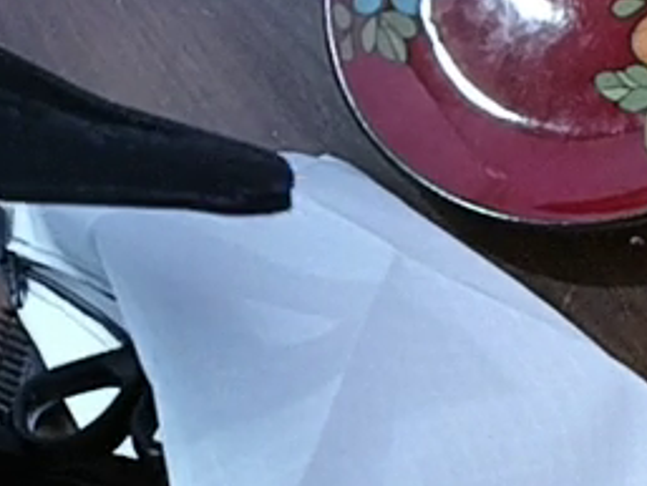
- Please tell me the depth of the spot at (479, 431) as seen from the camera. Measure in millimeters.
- 135 mm
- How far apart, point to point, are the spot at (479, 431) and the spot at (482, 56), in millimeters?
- 142 mm
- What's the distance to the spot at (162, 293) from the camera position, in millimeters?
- 135 mm
